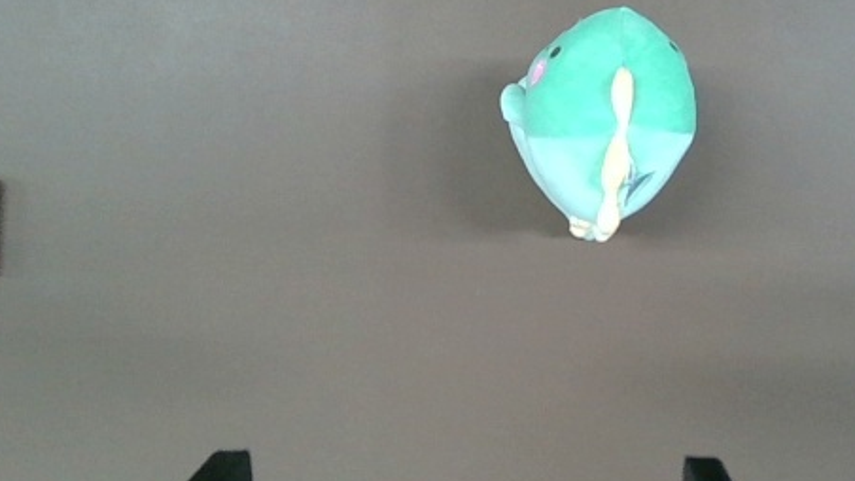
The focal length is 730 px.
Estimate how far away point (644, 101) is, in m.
0.407
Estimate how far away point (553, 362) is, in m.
0.609
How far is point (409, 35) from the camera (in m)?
0.577
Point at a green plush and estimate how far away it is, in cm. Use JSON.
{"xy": [600, 114], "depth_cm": 40.6}
